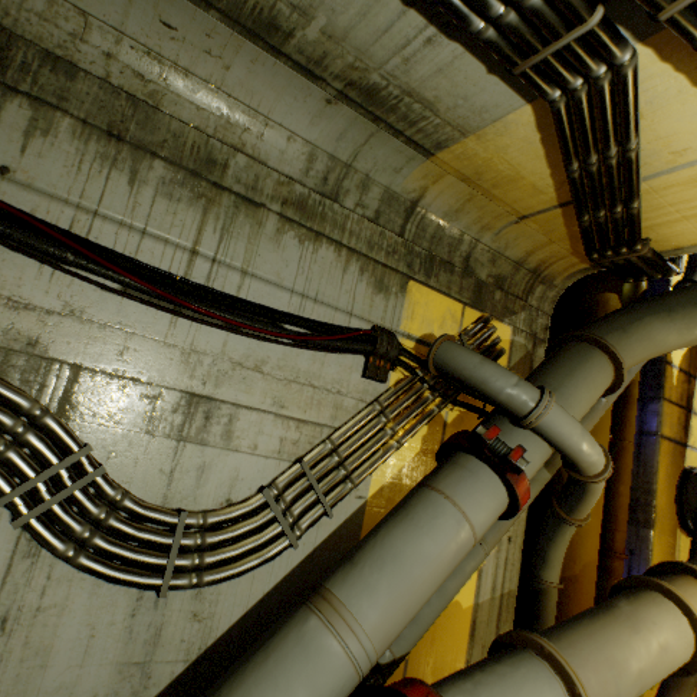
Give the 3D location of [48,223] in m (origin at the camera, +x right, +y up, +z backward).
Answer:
(-1.53, 0.64, -2.21)

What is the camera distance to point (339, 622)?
7.91 ft

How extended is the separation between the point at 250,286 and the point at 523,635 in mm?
2685

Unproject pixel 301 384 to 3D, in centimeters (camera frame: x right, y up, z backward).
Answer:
(-33, -24, -310)

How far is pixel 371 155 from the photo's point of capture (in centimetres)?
328

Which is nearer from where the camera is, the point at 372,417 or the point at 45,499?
the point at 45,499

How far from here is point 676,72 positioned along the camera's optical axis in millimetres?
2352

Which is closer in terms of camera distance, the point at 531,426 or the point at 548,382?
the point at 531,426

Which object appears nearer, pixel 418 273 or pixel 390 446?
pixel 390 446

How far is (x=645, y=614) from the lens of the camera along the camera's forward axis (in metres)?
3.34

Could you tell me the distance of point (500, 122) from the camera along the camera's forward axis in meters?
2.86

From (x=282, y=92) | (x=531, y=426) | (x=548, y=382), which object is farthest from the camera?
(x=548, y=382)

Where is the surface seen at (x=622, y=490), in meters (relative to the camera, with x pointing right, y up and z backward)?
(3.08, -1.61, -5.53)

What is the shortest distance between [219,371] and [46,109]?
1.69 metres

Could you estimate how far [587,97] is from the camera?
8.03 ft

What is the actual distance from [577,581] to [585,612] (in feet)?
4.05

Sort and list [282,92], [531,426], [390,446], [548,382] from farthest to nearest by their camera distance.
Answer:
1. [548,382]
2. [390,446]
3. [531,426]
4. [282,92]

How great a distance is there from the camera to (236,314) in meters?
2.78

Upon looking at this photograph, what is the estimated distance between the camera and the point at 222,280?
2.81m

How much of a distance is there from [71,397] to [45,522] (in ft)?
2.03

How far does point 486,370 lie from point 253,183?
2.02 metres

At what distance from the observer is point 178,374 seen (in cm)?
263

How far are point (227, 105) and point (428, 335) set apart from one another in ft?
7.33
